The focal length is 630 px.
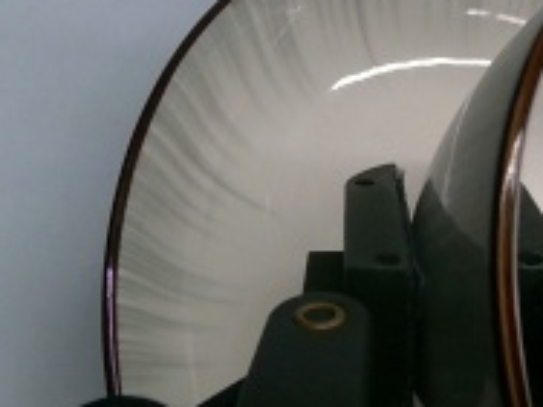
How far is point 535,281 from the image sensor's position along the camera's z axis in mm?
75

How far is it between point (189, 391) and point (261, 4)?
0.07 metres

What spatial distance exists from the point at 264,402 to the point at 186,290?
2.09 inches

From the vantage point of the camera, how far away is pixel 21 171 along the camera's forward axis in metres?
0.14

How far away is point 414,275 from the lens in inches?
3.28

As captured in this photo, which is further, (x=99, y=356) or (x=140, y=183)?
(x=99, y=356)

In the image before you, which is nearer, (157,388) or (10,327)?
(157,388)

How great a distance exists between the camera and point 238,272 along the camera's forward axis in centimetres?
12.1

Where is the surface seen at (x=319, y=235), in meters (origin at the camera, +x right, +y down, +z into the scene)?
(0.010, 0.007, 0.132)

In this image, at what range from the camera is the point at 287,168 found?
13.3cm

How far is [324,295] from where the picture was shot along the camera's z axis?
0.08 metres

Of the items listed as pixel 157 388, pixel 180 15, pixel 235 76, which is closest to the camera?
pixel 157 388

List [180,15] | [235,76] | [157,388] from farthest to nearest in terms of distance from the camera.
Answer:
1. [180,15]
2. [235,76]
3. [157,388]

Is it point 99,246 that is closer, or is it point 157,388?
point 157,388

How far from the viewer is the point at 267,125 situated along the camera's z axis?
13.2 centimetres

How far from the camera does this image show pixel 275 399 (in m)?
0.06

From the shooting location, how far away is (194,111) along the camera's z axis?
0.378 feet

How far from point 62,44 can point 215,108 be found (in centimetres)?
4.9

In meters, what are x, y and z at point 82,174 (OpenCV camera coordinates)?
(-0.038, -0.006, 0.137)

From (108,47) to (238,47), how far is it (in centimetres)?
4.1

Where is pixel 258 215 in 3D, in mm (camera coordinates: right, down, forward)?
(-2, 2, 127)

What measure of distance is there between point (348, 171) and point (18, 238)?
0.07 meters
